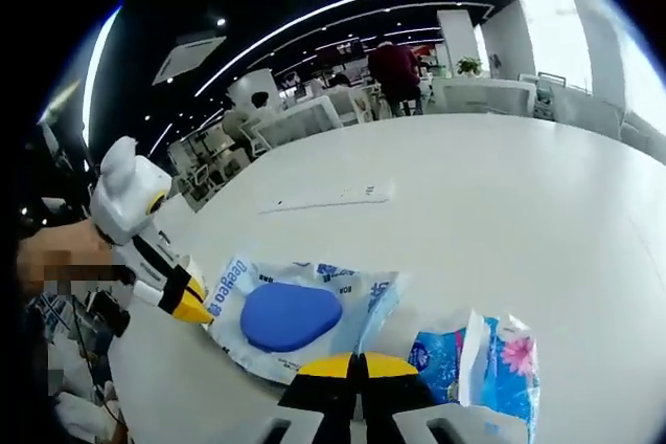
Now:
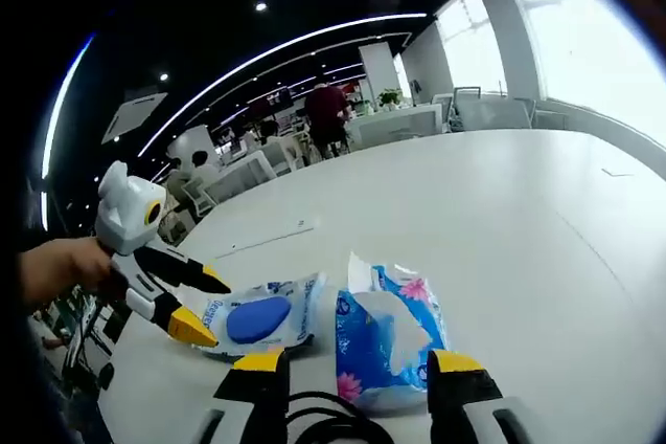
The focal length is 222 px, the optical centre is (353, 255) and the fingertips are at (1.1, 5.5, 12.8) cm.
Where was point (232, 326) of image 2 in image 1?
[251, 317]
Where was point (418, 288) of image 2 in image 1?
[525, 354]
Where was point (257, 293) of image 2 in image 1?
[300, 273]
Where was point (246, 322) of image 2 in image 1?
[273, 318]
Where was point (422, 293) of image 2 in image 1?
[528, 364]
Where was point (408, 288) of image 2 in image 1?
[512, 350]
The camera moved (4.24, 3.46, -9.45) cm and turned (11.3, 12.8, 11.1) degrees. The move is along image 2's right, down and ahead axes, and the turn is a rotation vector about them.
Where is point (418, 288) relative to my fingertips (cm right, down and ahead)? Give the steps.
Same point in image 1: (525, 354)
Lens distortion: too large to triangulate
Depth: about 23.3 cm
Right of the camera: about 7.1 cm
Down from the camera: about 3.6 cm
From the fingertips = (right, down, depth) - fingertips = (7.1, 3.6, 23.3) - (1.1, 5.5, 12.8) = (6.0, -1.9, 10.5) cm
Would closing now pinch that exact spot? no
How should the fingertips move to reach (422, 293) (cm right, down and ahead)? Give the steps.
Same point in image 1: (528, 364)
Lens distortion: too large to triangulate
Depth: about 22.7 cm
Right of the camera: about 7.5 cm
Down from the camera: about 4.1 cm
From the fingertips = (right, down, depth) - fingertips = (7.5, 4.1, 22.7) - (1.1, 5.5, 12.8) = (6.4, -1.4, 9.9) cm
Would closing now pinch that exact spot? no
